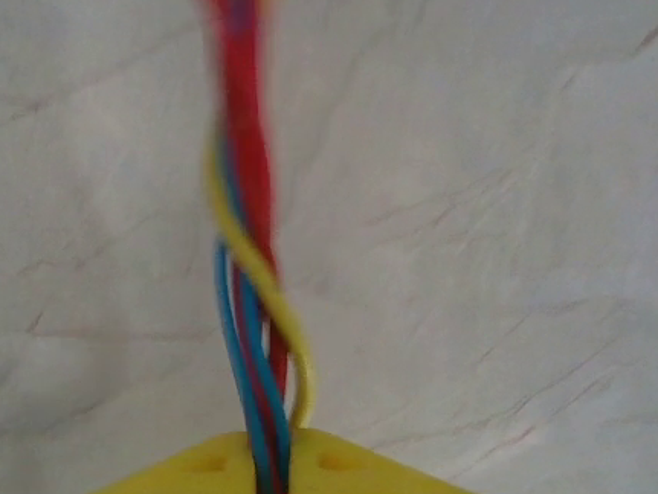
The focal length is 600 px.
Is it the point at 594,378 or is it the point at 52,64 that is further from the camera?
the point at 594,378

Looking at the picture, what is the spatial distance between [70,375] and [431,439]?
68 millimetres

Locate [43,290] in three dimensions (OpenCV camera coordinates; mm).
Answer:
(-50, 8, 100)

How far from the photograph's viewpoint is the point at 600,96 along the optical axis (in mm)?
129

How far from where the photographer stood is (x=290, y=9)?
0.369ft

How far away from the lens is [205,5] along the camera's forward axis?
108 mm

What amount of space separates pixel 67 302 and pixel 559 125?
10.2 centimetres

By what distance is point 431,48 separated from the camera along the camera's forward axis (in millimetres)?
120

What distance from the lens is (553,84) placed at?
0.415 feet

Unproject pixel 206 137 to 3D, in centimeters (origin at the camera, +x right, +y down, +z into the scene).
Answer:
(-2.2, -2.0, 10.8)

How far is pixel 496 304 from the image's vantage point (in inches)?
4.81

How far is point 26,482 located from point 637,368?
0.396 ft

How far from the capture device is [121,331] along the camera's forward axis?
0.103 m

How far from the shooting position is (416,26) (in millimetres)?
119

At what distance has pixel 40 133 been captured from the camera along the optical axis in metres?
0.100

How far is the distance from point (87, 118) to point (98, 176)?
0.011m

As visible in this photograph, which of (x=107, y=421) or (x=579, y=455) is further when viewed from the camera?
(x=579, y=455)

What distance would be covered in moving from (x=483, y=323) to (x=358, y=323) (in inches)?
1.01

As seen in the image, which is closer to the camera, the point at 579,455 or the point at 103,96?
the point at 103,96

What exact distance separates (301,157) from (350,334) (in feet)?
0.113

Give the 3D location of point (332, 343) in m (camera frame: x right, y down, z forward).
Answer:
(0.000, 0.018, 0.113)
